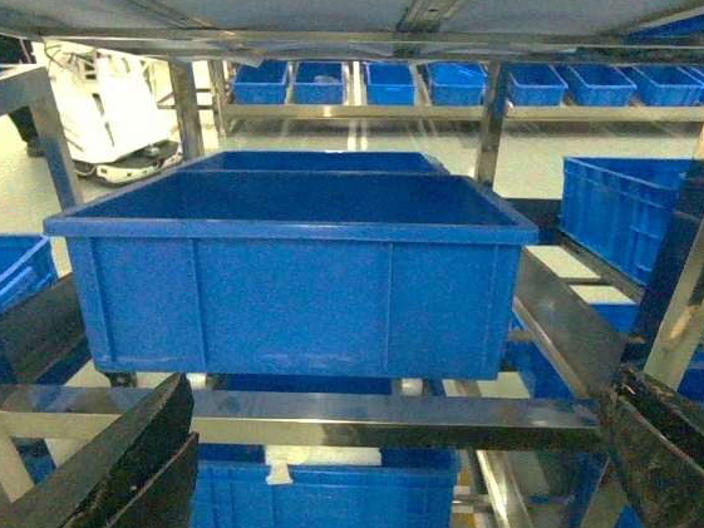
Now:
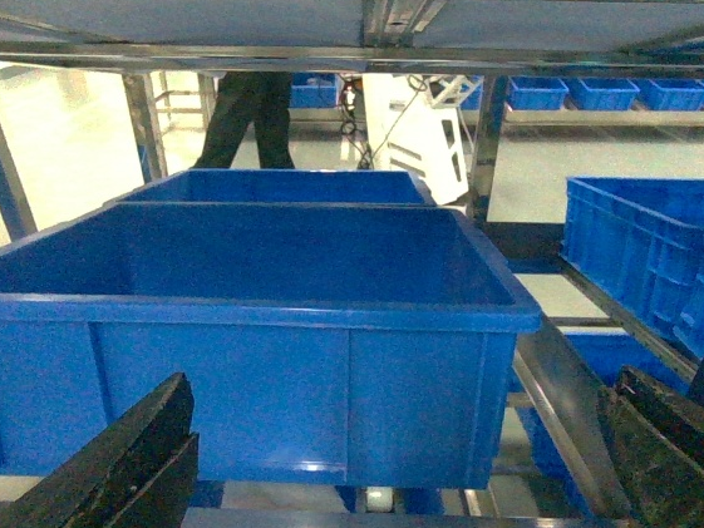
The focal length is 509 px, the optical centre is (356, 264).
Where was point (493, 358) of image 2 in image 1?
[501, 266]
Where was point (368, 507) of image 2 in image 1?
[402, 393]
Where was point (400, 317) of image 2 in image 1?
[432, 231]
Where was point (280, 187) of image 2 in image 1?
[307, 162]
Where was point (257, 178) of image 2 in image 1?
[286, 156]
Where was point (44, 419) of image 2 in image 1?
[149, 321]
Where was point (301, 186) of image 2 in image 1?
[326, 161]
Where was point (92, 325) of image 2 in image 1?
[193, 240]
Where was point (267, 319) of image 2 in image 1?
[331, 233]
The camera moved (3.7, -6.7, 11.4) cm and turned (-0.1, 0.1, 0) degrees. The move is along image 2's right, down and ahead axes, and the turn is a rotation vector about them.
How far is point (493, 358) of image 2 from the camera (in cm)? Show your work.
Match in image 1: (501, 266)
Lens distortion: small
With the camera's turn undone = (501, 266) rotated by (0.1, -0.1, 0) degrees = (500, 265)
Disparity in y = 265 - 358 = -93 px
Pixels from centre = 265 - 264 = 1 px
Depth = (focal length · move down - pixels from centre · move ahead) / disparity = (509 · (-6.7) - 1 · 11.4) / (-93) = (-3410.3 - 11.4) / (-93) = -3421.7 / (-93) = 36.8 cm
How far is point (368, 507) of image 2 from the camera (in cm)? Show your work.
Match in image 1: (402, 393)
Lens distortion: small
With the camera's turn undone = (402, 393) rotated by (0.1, -0.1, 0) degrees = (401, 392)
Disparity in y = 392 - 507 = -115 px
Pixels from centre = 392 - 264 = 128 px
Depth = (focal length · move down - pixels from centre · move ahead) / disparity = (509 · (-6.7) - 128 · 11.4) / (-115) = (-3410.3 - 1459.2) / (-115) = -4869.5 / (-115) = 42.3 cm
